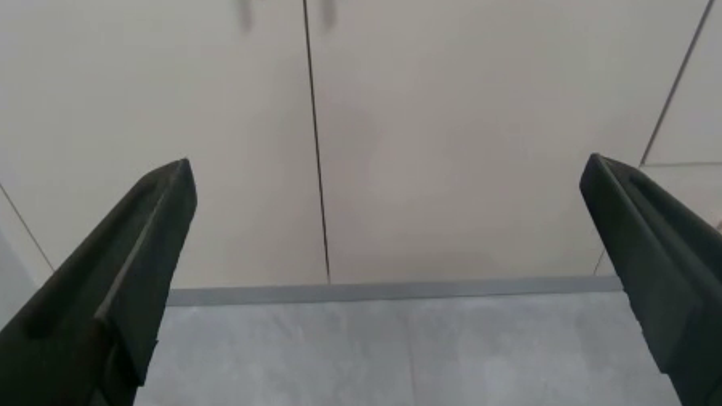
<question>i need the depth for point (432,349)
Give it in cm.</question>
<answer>83.7</answer>
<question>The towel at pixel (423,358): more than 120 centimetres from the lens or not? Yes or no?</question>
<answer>Towel not visible.</answer>
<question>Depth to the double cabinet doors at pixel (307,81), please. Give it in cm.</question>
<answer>55.7</answer>
